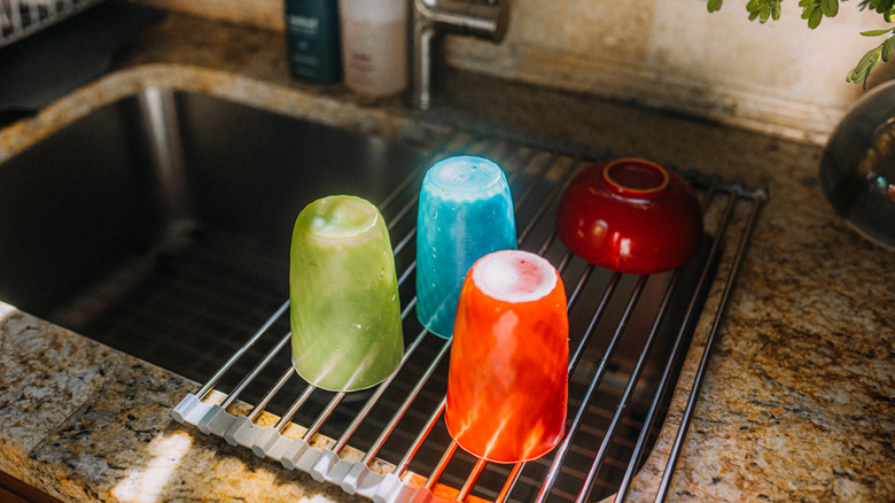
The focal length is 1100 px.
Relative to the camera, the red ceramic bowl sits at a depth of 83.2 centimetres.
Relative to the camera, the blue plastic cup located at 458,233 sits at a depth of 76.7 centimetres.
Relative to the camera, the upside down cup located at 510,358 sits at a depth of 67.4 centimetres.
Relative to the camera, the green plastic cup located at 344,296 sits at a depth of 72.4 centimetres.
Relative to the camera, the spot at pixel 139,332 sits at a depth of 103.0 centimetres.
